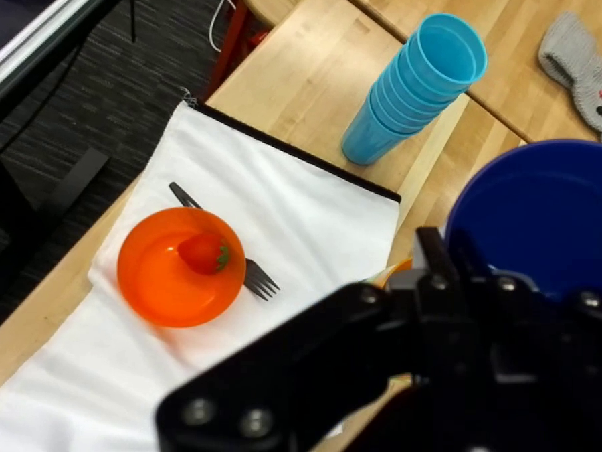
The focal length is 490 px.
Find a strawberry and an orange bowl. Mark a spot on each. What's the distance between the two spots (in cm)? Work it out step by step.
Strawberry: at (200, 252), depth ≈ 49.6 cm
Orange bowl: at (156, 288), depth ≈ 49.6 cm
Gap across the image ≈ 5.7 cm
Depth gap = 49.6 - 49.6 = 0.0 cm
Distance = √(gap across the image² + depth gap²) = √(5.7² + 0.0²) = 5.7 cm
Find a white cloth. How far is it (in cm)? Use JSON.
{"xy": [317, 211], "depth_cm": 59.8}
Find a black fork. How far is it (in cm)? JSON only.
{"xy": [257, 278], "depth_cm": 54.4}
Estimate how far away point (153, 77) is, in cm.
156.2
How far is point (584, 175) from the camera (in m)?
0.207
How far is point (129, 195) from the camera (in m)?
0.521
